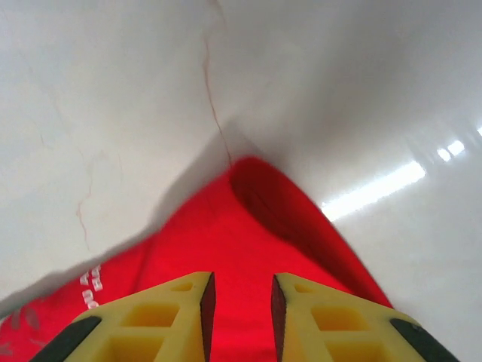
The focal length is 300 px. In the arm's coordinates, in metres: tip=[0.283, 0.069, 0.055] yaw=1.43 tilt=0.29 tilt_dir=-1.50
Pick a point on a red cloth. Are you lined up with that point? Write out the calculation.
Red cloth: pixel (250, 226)
Where the gripper would land: (269, 214)
Offset right in the image ≈ -0.008 m
Offset up in the image ≈ -0.007 m
Image right, in the arm's axes = (cos(yaw), sin(yaw)) = (cos(1.43), sin(1.43)) = (0.140, 0.990)
Image up, in the arm's axes = (-sin(yaw), cos(yaw)) = (-0.990, 0.140)
Move = offset right * image right + offset up * image up = -0.008 * (0.140, 0.990) + (-0.007) * (-0.990, 0.140) = (0.006, -0.009) m
Target = tip + move = (0.283, 0.069) + (0.006, -0.009) = (0.289, 0.060) m
Length of the move = sqrt(0.006^2 + (-0.009)^2) = 0.011 m
Lined up (within 0.02 m)? 0.011 < 0.02, so yes
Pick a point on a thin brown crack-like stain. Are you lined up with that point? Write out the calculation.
Thin brown crack-like stain: pixel (206, 39)
Where the gripper would land: (269, 214)
Offset right in the image ≈ -0.026 m
Offset up in the image ≈ 0.067 m
Image right, in the arm's axes = (cos(yaw), sin(yaw)) = (cos(1.43), sin(1.43)) = (0.140, 0.990)
Image up, in the arm's axes = (-sin(yaw), cos(yaw)) = (-0.990, 0.140)
Move = offset right * image right + offset up * image up = -0.026 * (0.140, 0.990) + 0.067 * (-0.990, 0.140) = (-0.070, -0.016) m
Target = tip + move = (0.283, 0.069) + (-0.070, -0.016) = (0.213, 0.053) m
Length of the move = sqrt((-0.070)^2 + (-0.016)^2) = 0.072 m
Lined up (within 0.02 m)? 0.072 >= 0.02, so no
